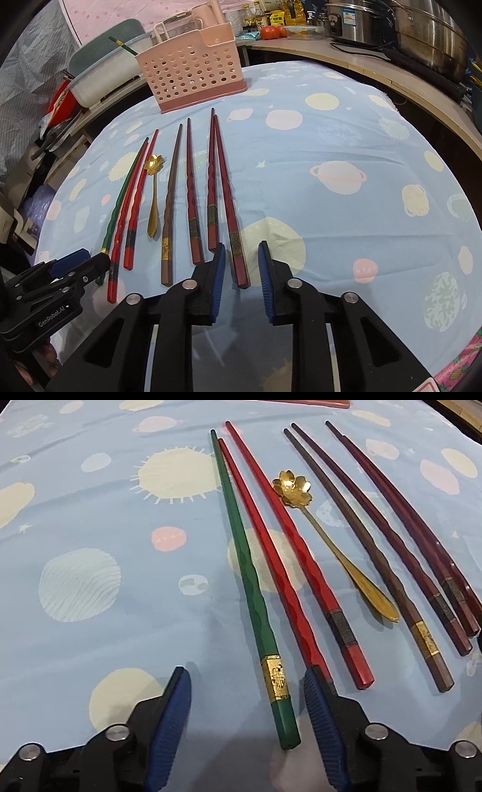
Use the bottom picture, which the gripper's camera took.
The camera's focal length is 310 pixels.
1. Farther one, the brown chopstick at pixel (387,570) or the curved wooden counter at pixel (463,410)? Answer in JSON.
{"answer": "curved wooden counter"}
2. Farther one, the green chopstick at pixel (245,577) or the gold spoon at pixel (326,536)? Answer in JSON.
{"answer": "gold spoon"}
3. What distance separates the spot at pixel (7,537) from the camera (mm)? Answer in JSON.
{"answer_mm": 160}
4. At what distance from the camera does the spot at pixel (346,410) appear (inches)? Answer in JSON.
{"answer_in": 11.8}
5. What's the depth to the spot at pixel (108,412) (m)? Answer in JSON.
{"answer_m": 0.255}
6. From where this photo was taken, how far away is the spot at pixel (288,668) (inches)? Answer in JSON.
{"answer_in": 5.2}
